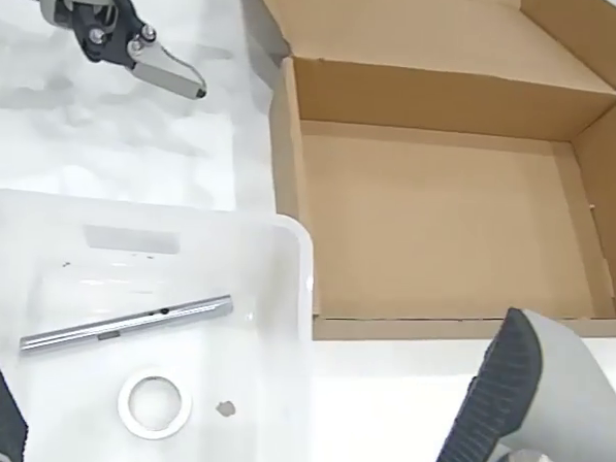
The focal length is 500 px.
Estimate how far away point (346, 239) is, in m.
0.413
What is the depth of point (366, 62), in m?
0.394
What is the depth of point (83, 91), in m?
0.418
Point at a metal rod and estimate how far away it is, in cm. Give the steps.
Location: (126, 325)
Edges: (20, 347), (232, 303)
Apparent size = √((232 - 20)² + (347 - 303)²) = 217 px
Physical size ≈ 14.7 cm
Depth = focal length · physical size / apparent size = 500 · 14.7 / 217 = 33.9 cm
